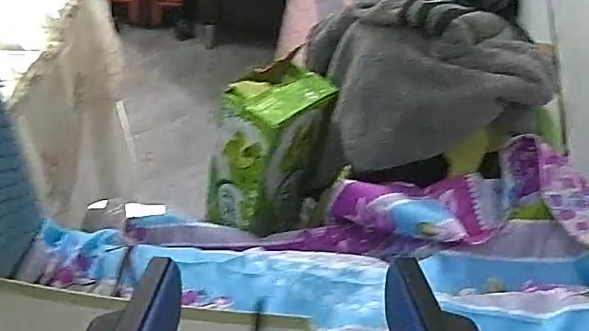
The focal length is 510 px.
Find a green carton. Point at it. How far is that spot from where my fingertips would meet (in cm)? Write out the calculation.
Where the fingertips would meet: at (281, 274), depth ≈ 13.1 cm
Green carton: at (276, 111), depth ≈ 81.9 cm
Ahead = object depth − fingertip depth = 81.9 − 13.1 = 68.8 cm
Right of the fingertips ≈ -0.8 cm
Down from the fingertips ≈ -8.1 cm
Straight-line distance = √(ahead² + right² + down²) = √(68.8² + (-0.8)² + (-8.1)²) = 69.3 cm
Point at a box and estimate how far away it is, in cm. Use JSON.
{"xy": [12, 325], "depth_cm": 34.2}
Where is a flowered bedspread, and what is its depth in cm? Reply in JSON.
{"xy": [526, 253], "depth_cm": 67.4}
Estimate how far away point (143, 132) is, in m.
1.27
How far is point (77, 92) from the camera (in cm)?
67.5
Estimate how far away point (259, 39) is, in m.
1.61
